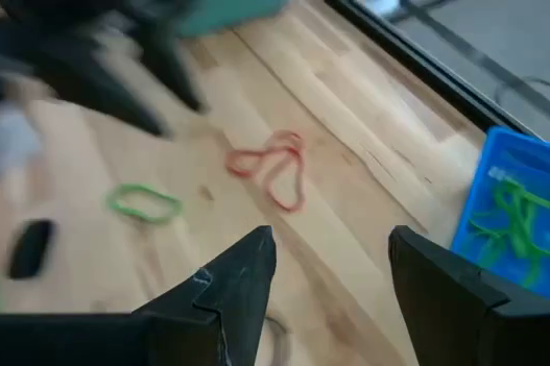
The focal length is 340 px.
In the gripper's frame, what is the left/right and up/down move toward the teal basket located at (x=217, y=15)? Measure in cm. -> Move the gripper 12.7 centimetres to the left and 10.8 centimetres up.
how far till the fingertips are even with the teal basket located at (x=217, y=15)
Measure in cm. -> Looks like 39.9 centimetres.
